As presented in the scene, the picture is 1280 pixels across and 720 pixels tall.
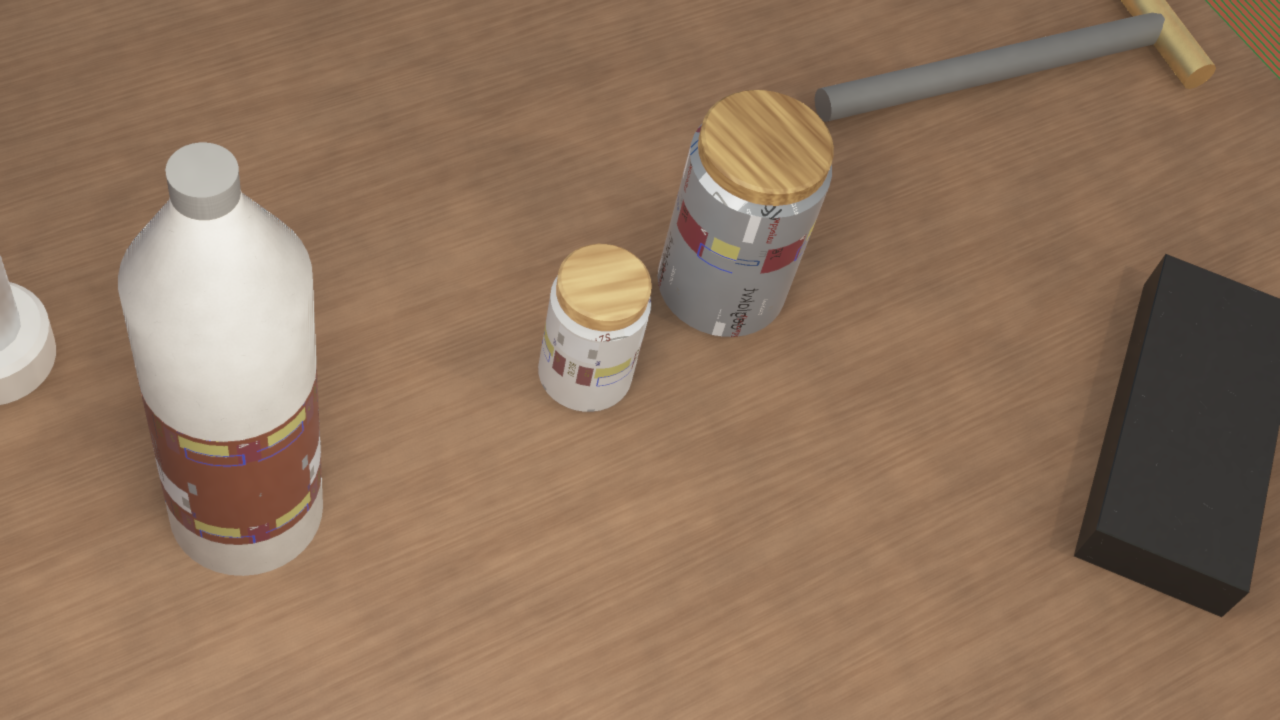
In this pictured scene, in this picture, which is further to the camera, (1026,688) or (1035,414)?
(1035,414)

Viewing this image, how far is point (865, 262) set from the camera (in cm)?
110.4

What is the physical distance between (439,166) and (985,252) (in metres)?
0.39

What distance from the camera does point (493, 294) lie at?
3.428ft

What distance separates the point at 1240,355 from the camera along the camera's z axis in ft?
3.47

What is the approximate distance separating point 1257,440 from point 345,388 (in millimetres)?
579

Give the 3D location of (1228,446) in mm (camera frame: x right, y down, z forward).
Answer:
(374, 55, 1016)

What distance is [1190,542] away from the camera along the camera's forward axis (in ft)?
3.19

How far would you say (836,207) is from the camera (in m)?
1.13

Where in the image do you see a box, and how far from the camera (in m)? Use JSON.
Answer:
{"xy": [1189, 440], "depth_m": 1.015}

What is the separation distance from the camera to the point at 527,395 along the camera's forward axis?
1007mm

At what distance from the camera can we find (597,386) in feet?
3.20

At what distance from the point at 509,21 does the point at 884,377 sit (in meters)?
0.39

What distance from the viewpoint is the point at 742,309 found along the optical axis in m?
1.02

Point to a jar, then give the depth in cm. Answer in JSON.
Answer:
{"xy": [744, 212], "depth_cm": 94.0}

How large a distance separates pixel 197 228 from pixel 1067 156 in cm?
71.7

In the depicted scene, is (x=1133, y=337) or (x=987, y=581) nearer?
(x=987, y=581)

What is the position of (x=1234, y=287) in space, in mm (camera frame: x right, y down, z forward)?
(405, -49, 1089)

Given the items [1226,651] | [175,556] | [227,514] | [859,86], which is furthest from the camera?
[859,86]
